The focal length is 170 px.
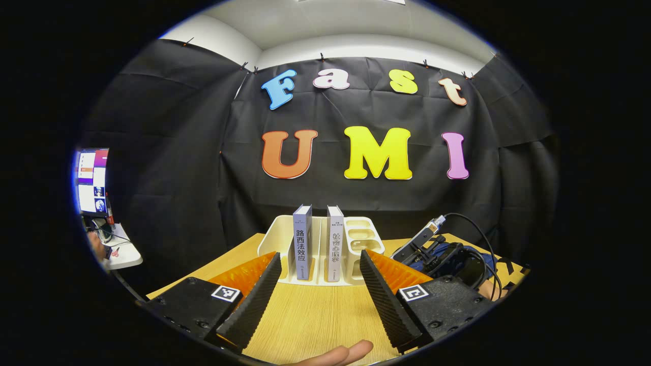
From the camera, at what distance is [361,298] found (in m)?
0.294

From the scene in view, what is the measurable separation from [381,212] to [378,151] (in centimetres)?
32.7

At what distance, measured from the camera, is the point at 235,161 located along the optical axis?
76.6 cm

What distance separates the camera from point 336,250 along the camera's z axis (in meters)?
0.368

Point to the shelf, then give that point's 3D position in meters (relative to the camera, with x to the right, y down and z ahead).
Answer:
[277, 239], at (-0.161, 0.210, 0.507)

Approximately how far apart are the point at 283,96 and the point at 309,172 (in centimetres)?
54.7

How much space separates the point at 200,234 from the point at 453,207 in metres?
1.341

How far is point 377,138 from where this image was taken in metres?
0.727

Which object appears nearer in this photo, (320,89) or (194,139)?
(194,139)

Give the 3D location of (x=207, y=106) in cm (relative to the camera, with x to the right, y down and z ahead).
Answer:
(-66.7, -50.9, 62.4)

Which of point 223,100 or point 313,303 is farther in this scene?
point 223,100

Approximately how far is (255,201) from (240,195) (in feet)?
0.349

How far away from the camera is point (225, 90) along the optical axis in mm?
703

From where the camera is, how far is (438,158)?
0.642 metres

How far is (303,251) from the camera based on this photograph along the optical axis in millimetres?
364

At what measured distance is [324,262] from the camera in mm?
496

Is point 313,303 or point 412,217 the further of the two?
point 412,217

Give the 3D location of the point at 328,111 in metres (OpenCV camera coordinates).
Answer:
(0.020, -0.437, 0.759)
